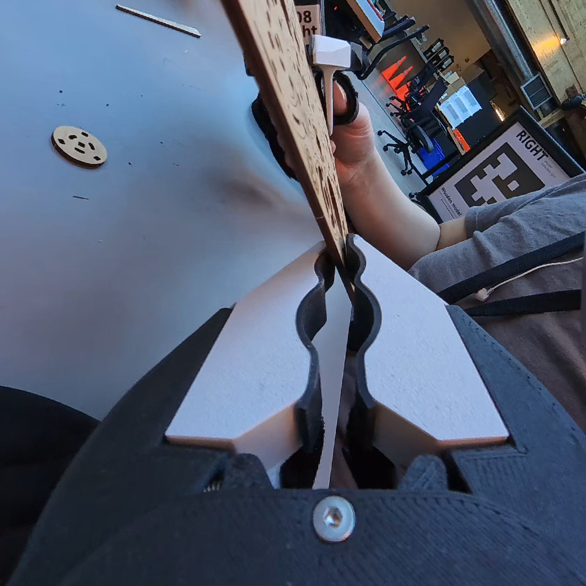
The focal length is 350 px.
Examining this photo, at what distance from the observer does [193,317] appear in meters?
0.216

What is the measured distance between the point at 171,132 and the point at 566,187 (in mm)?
418

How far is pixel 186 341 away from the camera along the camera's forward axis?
91mm

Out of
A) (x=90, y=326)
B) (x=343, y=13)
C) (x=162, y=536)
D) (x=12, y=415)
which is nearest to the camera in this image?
(x=162, y=536)

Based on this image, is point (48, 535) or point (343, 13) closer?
point (48, 535)

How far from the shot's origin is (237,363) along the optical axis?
0.083 m

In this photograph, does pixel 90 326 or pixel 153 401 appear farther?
pixel 90 326

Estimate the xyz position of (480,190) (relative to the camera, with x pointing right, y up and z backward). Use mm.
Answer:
(454, 247, -783)

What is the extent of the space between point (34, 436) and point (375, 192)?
36.0cm

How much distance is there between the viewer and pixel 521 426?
0.062 meters

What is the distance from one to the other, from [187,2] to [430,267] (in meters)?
0.415

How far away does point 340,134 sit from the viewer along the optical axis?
338 millimetres

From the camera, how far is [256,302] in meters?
0.100

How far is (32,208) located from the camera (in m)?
0.184

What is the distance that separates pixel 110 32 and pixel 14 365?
26.7 centimetres

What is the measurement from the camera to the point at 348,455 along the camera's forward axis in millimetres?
259

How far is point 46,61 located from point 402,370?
278mm

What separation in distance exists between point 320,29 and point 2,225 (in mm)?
282

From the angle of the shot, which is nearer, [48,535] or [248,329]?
[48,535]

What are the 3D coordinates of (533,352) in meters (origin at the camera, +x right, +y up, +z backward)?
(0.194, -0.048, -0.262)

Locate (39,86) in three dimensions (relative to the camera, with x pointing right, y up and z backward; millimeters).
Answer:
(-141, 118, -219)

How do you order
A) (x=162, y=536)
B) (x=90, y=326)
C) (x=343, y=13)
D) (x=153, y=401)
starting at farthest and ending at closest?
(x=343, y=13), (x=90, y=326), (x=153, y=401), (x=162, y=536)

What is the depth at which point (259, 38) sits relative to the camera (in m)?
0.063
